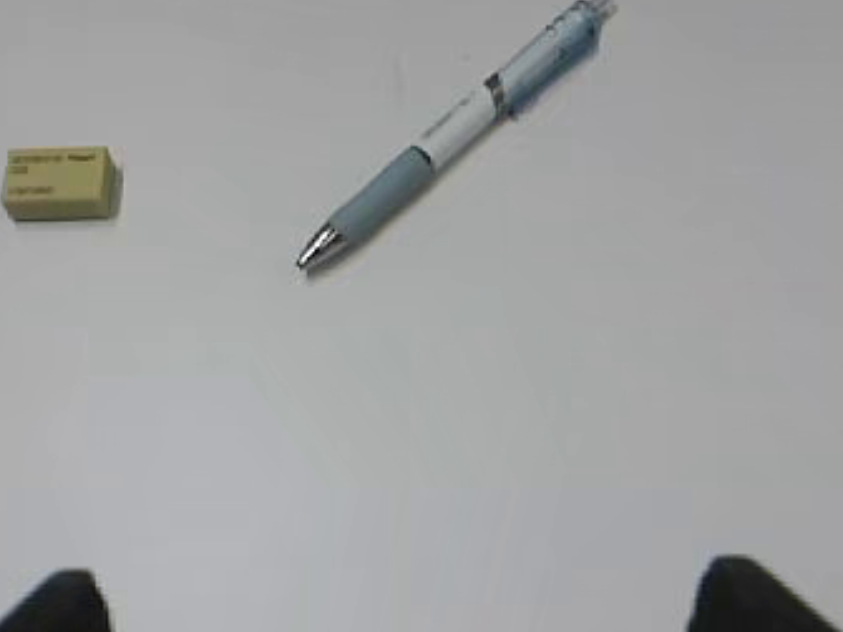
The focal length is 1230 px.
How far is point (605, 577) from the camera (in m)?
0.330
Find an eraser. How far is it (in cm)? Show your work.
Pixel: (61, 182)
Opposite edges: (3, 183), (117, 183)
Apparent size = 117 − 3 = 114 px
Real size ≈ 3.5 cm
Depth = focal length × real size / apparent size = 1230 × 3.5 / 114 = 37.8 cm
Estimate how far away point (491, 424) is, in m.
0.352
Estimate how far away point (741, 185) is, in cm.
38.3
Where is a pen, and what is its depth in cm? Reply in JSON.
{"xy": [569, 39], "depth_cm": 40.4}
